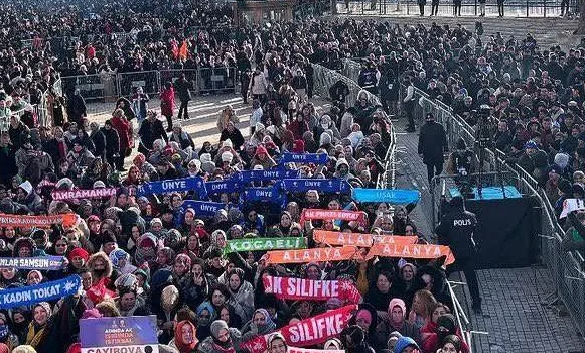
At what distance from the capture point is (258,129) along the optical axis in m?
16.9

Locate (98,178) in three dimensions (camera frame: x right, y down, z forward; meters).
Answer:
(-2.95, 0.02, 14.69)

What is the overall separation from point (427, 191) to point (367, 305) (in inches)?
345

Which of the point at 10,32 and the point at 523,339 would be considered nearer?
the point at 523,339

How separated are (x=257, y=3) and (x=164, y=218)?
49.0 meters

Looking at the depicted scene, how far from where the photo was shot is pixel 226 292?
9164mm

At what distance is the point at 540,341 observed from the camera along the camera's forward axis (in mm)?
10718

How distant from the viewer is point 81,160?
15.9 meters

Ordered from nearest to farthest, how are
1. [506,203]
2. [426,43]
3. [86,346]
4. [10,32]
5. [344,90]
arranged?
1. [86,346]
2. [506,203]
3. [344,90]
4. [426,43]
5. [10,32]

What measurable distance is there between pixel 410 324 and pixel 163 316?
2.30 metres

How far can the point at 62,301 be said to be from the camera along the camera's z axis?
8847 mm

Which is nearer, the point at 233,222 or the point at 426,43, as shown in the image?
the point at 233,222

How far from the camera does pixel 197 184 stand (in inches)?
517

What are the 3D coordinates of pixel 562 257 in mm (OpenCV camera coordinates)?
(3208, 961, 11430)

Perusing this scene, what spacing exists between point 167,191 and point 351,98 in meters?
12.5

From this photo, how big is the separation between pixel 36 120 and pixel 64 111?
9.84 ft

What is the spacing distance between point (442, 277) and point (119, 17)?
49.3 metres

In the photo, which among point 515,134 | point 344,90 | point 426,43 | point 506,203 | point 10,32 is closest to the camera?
point 506,203

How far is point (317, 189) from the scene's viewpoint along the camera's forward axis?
12939 mm

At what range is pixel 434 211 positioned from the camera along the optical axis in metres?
14.9

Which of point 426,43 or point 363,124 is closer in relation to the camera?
point 363,124

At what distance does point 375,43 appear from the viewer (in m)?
29.7

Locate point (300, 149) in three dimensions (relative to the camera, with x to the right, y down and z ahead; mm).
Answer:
(132, -436, 15601)
